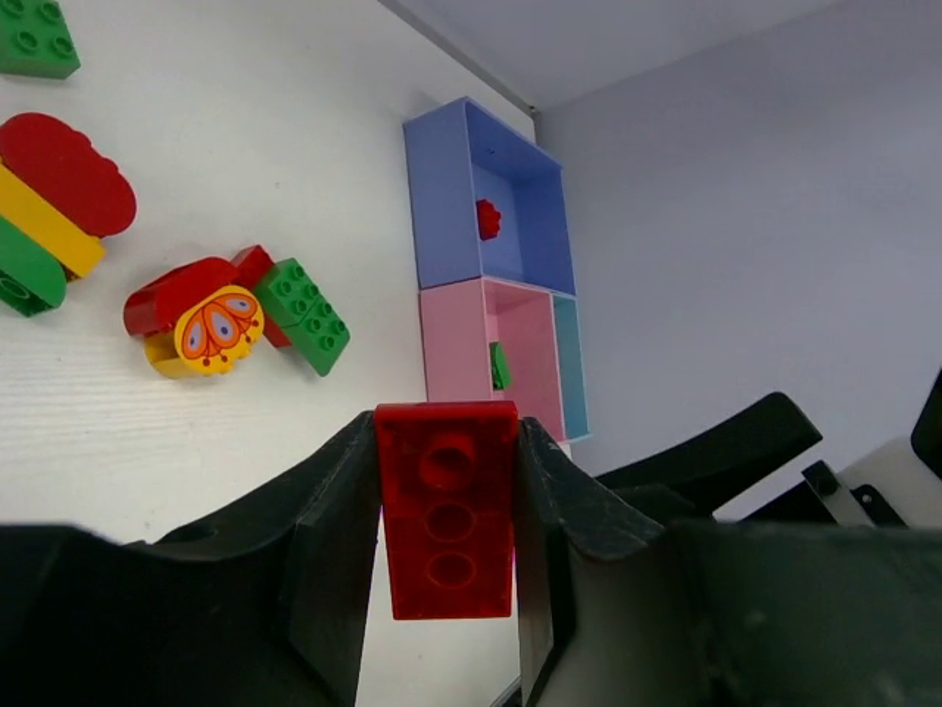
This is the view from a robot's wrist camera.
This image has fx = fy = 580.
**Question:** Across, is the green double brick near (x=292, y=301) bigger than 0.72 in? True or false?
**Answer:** true

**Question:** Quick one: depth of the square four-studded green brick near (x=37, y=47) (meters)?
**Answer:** 0.271 m

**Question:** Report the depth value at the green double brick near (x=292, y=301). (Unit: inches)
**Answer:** 14.4 in

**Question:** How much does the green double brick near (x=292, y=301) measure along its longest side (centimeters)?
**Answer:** 7.3 cm

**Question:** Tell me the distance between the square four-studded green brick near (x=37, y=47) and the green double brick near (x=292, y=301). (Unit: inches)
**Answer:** 6.8 in

